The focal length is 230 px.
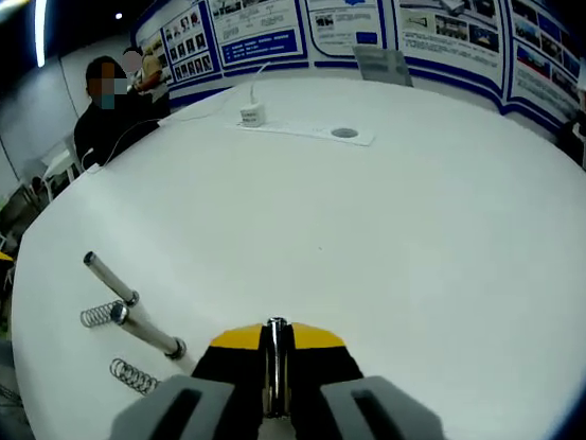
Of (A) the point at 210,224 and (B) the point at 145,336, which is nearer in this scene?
(B) the point at 145,336

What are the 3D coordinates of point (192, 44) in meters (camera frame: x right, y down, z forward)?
(-1.318, -2.410, 2.090)

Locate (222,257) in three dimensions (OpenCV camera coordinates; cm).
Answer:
(-5.7, 3.0, 17.1)

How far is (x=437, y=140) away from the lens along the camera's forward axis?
291mm

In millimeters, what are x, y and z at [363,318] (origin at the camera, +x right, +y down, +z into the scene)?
(45, 60, 123)

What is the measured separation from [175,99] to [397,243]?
4201 mm

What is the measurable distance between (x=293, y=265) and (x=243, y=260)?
3.9 centimetres

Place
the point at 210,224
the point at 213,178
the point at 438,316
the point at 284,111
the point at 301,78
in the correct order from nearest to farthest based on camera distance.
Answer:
the point at 438,316 < the point at 210,224 < the point at 213,178 < the point at 284,111 < the point at 301,78

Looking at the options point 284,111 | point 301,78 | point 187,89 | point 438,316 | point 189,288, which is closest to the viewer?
point 438,316

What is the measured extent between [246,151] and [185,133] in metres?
0.245

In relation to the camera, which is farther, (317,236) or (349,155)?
(349,155)

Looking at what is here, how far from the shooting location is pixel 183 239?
0.627 ft

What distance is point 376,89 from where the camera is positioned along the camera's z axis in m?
0.583

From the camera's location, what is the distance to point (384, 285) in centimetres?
13.8

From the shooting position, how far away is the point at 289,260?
0.534 ft

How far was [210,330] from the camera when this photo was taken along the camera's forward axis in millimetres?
126

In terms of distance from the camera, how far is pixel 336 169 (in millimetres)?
247

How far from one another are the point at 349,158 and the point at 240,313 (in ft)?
0.702

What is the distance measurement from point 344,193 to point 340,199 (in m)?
0.011

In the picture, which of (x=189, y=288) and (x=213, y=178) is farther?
(x=213, y=178)

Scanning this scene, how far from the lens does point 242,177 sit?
25.6 centimetres

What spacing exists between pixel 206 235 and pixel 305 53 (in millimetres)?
2229

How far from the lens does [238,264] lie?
16.4cm
